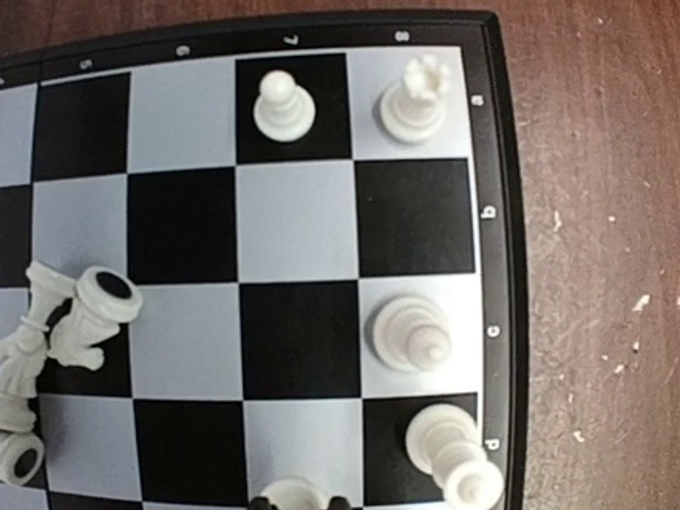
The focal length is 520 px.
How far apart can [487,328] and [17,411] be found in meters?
0.131

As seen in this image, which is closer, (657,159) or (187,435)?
(187,435)

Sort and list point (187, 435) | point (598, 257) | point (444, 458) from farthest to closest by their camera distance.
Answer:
point (598, 257) > point (187, 435) > point (444, 458)

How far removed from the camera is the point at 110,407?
0.133 meters

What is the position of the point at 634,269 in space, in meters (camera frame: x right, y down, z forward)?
(0.097, 0.005, 0.153)

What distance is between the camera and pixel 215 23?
0.140m

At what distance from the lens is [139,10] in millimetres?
156

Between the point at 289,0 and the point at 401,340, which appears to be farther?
the point at 289,0

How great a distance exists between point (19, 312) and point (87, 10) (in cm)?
10.8

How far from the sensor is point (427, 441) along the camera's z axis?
0.406ft

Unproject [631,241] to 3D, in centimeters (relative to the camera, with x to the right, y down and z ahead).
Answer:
(9.6, -0.4, 15.4)

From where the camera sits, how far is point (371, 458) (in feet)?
0.436

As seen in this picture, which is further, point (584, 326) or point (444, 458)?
point (584, 326)

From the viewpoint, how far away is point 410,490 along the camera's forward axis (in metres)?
0.133

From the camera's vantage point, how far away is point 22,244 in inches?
5.31

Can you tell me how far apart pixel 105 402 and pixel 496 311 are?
111 mm

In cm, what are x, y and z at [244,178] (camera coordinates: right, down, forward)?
(-2.5, -2.1, 13.7)

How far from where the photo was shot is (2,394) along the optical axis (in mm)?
120

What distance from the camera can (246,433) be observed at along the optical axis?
0.133 m

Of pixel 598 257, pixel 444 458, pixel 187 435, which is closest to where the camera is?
pixel 444 458

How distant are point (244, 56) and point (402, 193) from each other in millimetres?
59

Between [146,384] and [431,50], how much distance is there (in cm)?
12.3

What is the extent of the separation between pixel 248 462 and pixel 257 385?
0.022m
